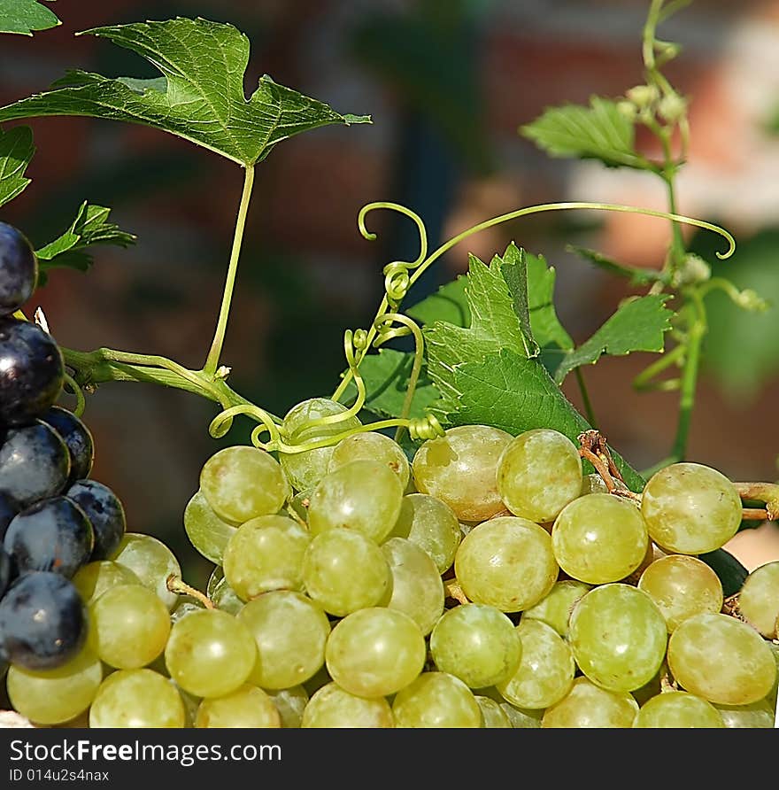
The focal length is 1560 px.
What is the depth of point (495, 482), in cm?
29.0
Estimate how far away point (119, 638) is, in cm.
25.7
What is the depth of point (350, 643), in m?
0.26
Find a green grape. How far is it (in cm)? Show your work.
Position in the image: (618, 637)
Opposite edges: (604, 584), (633, 690)
Span in pixels = sqrt((633 - 604)**2 + (690 - 584)**2) = 110 px
Physical span ~ 1.9 cm
Distance from the camera = focal length * physical span / span in pixels = 1560 * 1.9 / 110 = 26.9 cm
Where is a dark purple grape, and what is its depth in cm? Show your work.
Position in the image: (101, 515)
Opposite edges: (87, 480), (114, 551)
Span in pixels = sqrt((114 - 87)**2 + (551 - 480)**2) = 76 px
Physical span ~ 1.3 cm
Distance from the camera = focal length * physical span / span in pixels = 1560 * 1.3 / 76 = 26.7 cm
